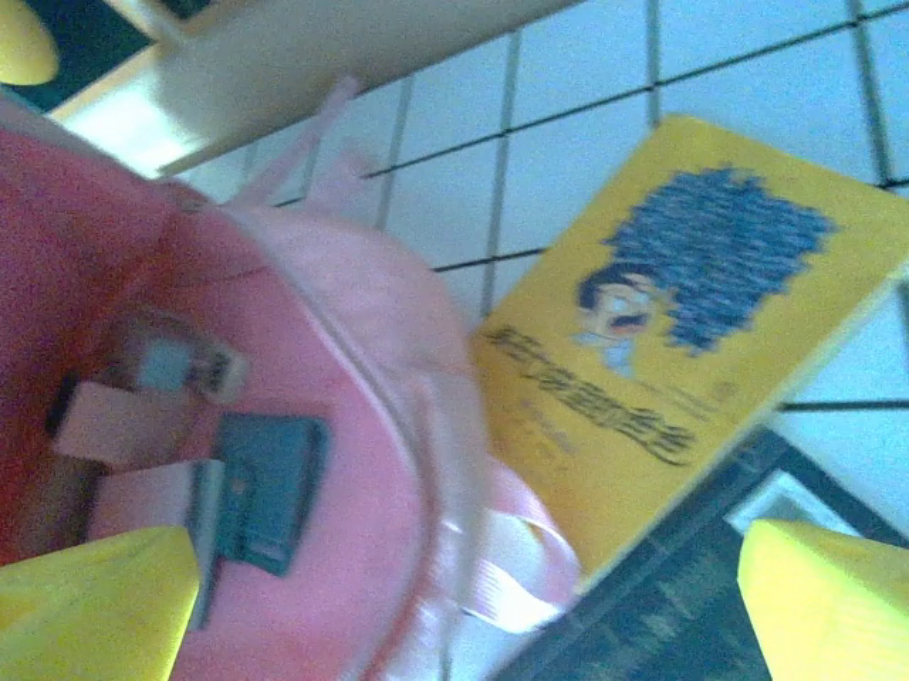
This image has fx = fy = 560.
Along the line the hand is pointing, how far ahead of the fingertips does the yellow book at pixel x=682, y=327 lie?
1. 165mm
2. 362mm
1.
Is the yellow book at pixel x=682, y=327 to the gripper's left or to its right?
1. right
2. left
1.
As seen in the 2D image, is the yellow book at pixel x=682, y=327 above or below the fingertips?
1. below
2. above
2.
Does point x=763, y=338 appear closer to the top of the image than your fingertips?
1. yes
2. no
1.
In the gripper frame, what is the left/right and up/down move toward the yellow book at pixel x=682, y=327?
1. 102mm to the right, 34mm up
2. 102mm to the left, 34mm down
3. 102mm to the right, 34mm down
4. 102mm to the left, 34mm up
3.
